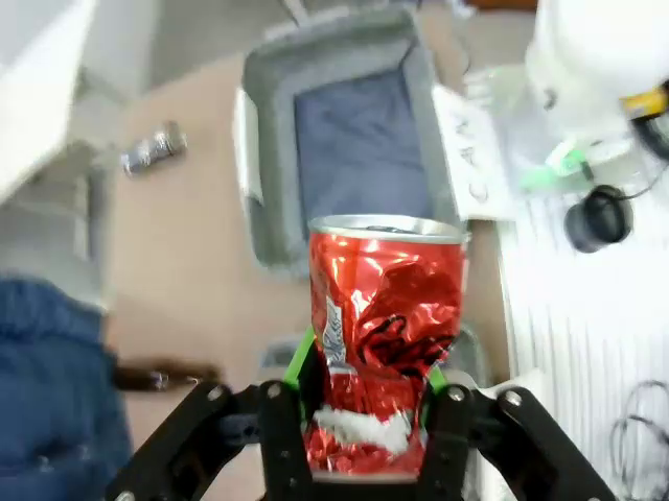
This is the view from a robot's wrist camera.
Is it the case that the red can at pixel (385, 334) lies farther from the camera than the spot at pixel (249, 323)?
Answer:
No.
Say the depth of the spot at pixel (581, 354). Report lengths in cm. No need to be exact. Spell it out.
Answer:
Forty-eight centimetres.
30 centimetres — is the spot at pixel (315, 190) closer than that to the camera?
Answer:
No.
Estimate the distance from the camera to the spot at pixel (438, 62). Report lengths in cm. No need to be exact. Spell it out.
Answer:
Forty-six centimetres.
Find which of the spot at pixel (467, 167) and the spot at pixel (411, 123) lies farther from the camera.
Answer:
The spot at pixel (411, 123).
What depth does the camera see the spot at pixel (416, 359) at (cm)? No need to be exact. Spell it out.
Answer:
Eleven centimetres.
